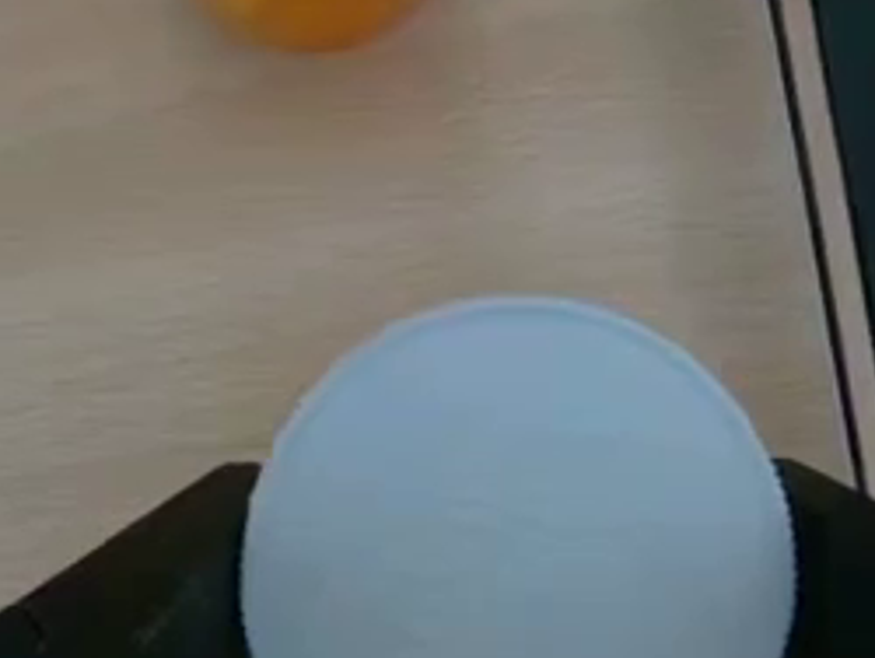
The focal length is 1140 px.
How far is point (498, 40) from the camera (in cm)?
15.5
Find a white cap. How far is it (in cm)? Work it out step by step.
Pixel: (519, 554)
Edges: (243, 574), (792, 574)
Apparent size = 792 - 243 = 549 px
Real size ≈ 4.2 cm
Depth = focal length × real size / apparent size = 1140 × 4.2 / 549 = 8.7 cm
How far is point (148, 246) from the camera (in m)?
0.15
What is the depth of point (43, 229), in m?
0.15
